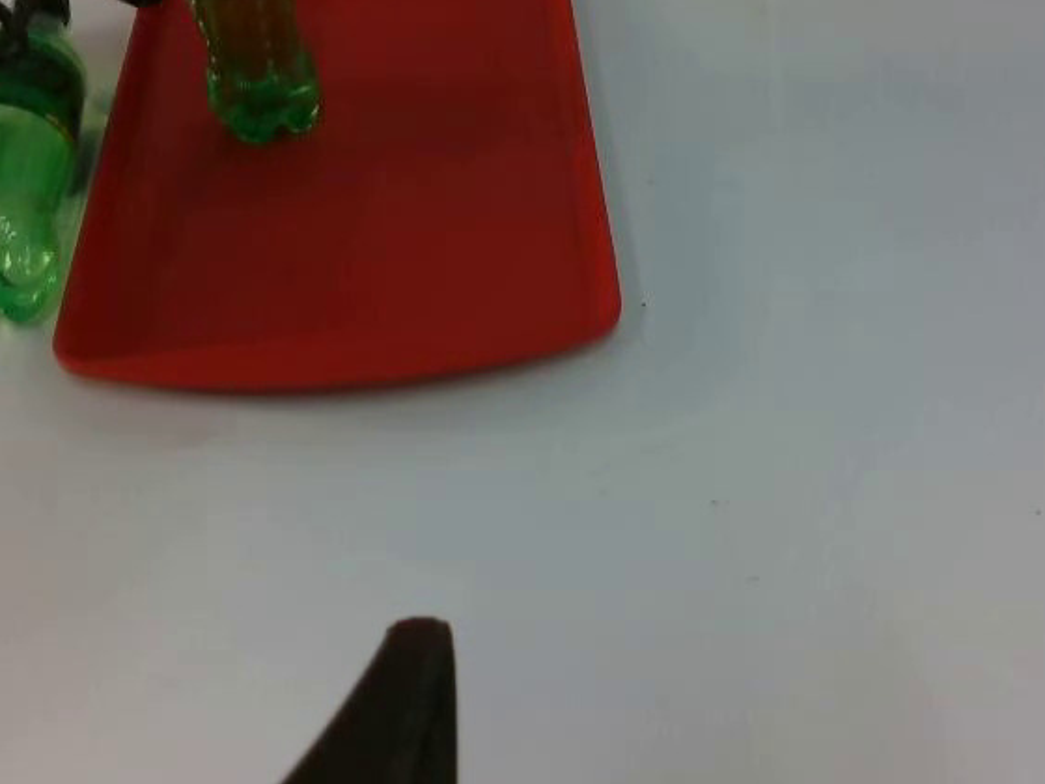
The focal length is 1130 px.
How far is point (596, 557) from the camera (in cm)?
44.2
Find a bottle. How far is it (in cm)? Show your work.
Position in the image: (264, 84)
Endpoints: (203, 33), (293, 17)
Size in pixels = sqrt((293 - 203)^2 + (33 - 17)^2) = 91 px
Real size: about 4.5 cm
Depth = focal length * real size / size in pixels = 1130 * 4.5 / 91 = 55.9 cm
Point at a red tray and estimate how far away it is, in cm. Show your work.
Position in the image: (420, 239)
Endpoints: (97, 178), (588, 116)
Size in pixels = sqrt((588 - 97)^2 + (178 - 116)^2) = 495 px
Real size: about 25.5 cm
Depth = focal length * real size / size in pixels = 1130 * 25.5 / 495 = 58.2 cm
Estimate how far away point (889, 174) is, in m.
0.58
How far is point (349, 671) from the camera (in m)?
0.41
